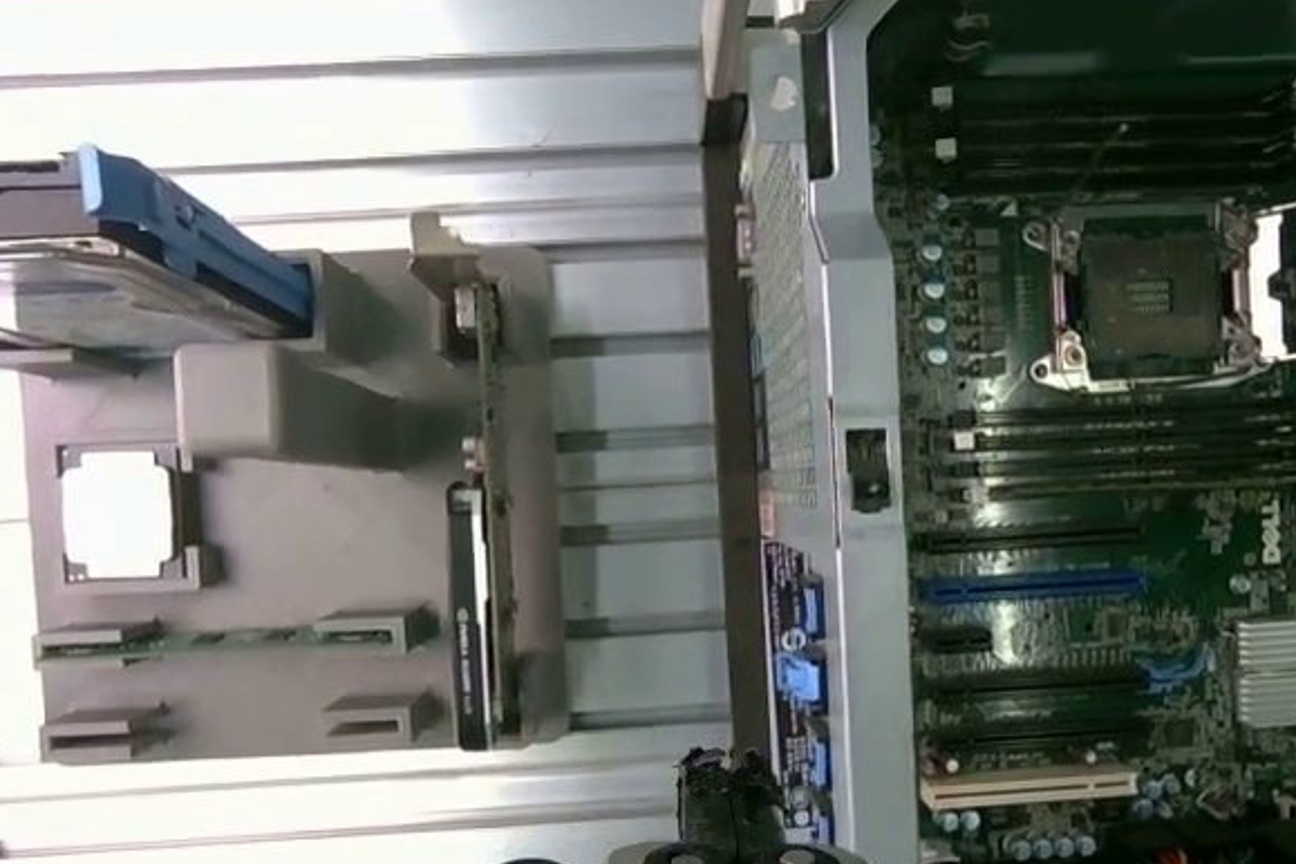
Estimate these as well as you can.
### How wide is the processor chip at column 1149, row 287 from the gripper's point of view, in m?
0.057 m wide.

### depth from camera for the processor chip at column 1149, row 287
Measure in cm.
About 36.0 cm.

